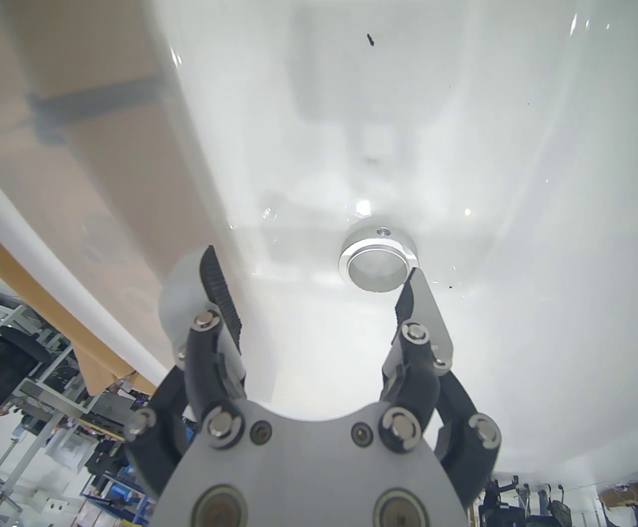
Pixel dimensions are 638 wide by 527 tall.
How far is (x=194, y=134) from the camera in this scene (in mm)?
130

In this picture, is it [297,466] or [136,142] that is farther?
[136,142]

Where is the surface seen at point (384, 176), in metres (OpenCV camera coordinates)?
(0.039, -0.047, 0.124)

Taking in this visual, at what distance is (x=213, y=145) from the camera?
133 mm

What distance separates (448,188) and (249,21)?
11.8 cm

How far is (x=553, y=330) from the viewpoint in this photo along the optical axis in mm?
172

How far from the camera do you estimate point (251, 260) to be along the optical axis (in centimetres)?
18.8

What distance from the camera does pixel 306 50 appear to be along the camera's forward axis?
0.316ft

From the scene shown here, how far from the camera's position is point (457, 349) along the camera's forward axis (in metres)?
0.207

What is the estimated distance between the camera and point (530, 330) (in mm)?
175

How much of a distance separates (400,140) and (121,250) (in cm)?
13.8

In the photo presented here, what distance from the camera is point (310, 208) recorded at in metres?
0.146

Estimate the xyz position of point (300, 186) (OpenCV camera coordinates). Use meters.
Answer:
(-0.006, -0.046, 0.138)

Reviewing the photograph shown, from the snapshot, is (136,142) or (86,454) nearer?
(136,142)

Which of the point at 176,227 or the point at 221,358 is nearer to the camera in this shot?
the point at 221,358

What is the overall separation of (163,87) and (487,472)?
7.61 inches

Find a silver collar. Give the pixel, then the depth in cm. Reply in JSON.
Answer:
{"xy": [379, 258], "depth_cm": 14.9}

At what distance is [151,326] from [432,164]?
0.163 meters
